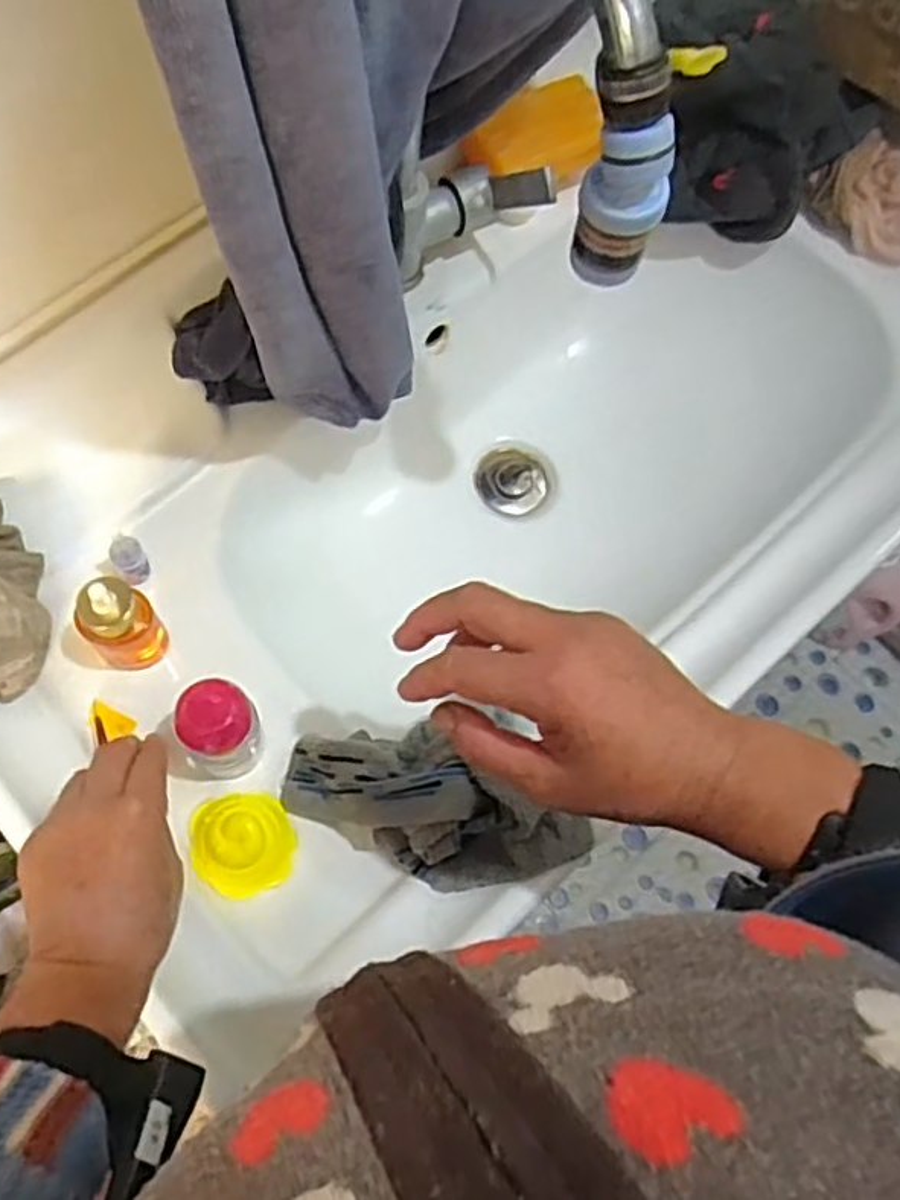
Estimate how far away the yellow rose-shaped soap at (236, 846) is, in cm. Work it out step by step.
Endpoints: (188, 846), (297, 846)
Physical size: about 6.6 cm
Size in pixels = 297 - 188 = 109 px
Focal length: about 920 px
Distance = focal length * physical size / size in pixels = 920 * 6.6 / 109 = 55.7 cm
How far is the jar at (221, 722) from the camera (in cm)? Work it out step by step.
Endpoints: (216, 677), (216, 779)
Physical size: about 6.2 cm
Size in pixels = 779 - 677 = 102 px
Distance = focal length * physical size / size in pixels = 920 * 6.2 / 102 = 55.9 cm
